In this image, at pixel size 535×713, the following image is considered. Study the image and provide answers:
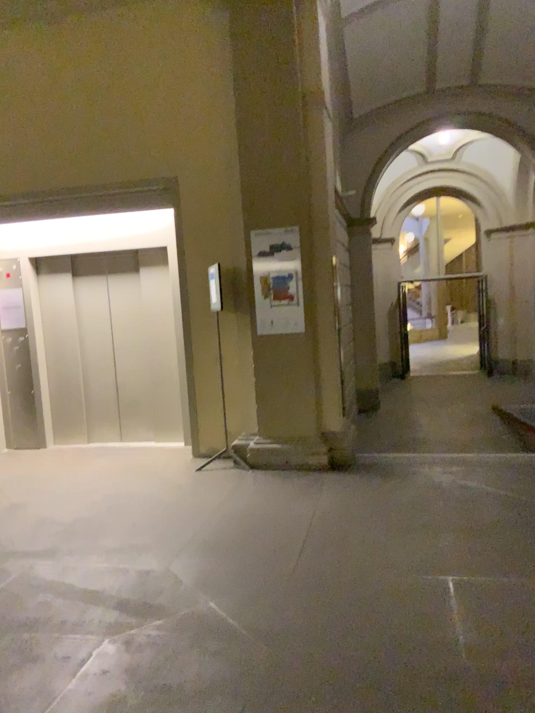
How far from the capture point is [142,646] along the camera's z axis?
2512 mm

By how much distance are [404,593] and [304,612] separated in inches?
19.6

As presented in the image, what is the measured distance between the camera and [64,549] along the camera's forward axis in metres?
3.58

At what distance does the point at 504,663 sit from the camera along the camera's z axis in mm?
2256

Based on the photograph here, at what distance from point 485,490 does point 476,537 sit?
814 mm

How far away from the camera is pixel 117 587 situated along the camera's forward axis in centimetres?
305

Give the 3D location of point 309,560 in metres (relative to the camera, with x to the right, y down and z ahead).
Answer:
(0.23, 1.15, 3.22)

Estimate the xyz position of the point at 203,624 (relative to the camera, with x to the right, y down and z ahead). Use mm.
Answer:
(-282, 1235, 2654)

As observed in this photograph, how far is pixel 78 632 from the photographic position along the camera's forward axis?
266cm

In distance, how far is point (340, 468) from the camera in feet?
16.1

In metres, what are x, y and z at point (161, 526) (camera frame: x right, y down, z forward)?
(-0.68, 1.16, 3.85)

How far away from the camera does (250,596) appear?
9.41 ft

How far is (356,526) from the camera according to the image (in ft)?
12.0

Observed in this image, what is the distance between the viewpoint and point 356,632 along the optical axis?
2.51 metres
